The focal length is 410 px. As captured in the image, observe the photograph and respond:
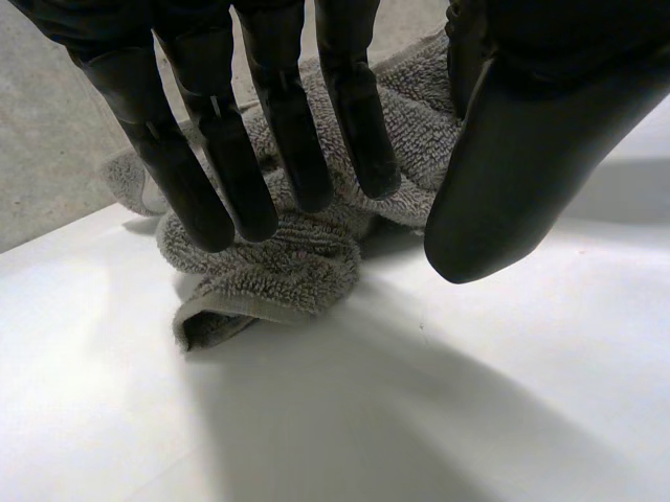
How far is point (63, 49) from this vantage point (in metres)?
0.518

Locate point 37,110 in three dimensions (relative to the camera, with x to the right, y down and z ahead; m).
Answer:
(-0.381, -0.184, 0.519)

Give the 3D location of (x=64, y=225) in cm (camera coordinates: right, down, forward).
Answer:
(-37.5, -4.0, 56.3)

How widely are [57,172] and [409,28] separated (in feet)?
2.158

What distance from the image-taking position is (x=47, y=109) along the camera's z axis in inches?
20.64

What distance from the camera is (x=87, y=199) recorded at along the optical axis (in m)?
0.572

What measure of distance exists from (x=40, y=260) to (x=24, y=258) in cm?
4.2

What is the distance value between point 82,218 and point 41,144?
0.344 ft

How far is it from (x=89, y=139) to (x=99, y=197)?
0.079 meters

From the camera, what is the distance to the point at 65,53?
1.707 feet

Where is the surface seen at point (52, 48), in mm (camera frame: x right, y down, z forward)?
(-356, -259, 512)

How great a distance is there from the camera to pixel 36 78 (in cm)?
51.0

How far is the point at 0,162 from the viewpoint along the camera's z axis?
0.513 m

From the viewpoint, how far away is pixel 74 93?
1.754 ft

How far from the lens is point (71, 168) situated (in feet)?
1.817

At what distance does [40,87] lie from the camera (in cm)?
51.5
